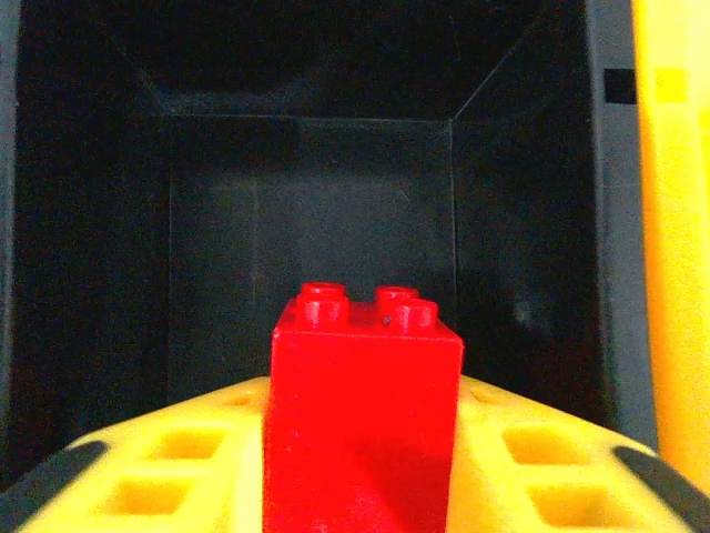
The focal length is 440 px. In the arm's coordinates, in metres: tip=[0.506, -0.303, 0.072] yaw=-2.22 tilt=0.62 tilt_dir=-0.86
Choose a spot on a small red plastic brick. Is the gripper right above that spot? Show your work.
Small red plastic brick: pixel (358, 428)
Going straight down, the gripper lands at: (357, 400)
Error right in the picture: about -0.004 m
Error up in the picture: about 0.000 m
Picture right, in the arm's axes = (cos(yaw), sin(yaw)) = (cos(-2.22), sin(-2.22)) = (-0.605, -0.797)
Picture up, in the arm's axes = (-sin(yaw), cos(yaw)) = (0.797, -0.605)
Move = error right * picture right + error up * picture up = -0.004 * (-0.605, -0.797) + 0.000 * (0.797, -0.605) = (0.002, 0.003) m
New position = tip + move = (0.506, -0.303) + (0.002, 0.003) = (0.508, -0.300) m
Distance to move = sqrt(0.002^2 + 0.003^2) = 0.004 m
Lined up (within 0.02 m)? 0.004 < 0.02, so yes
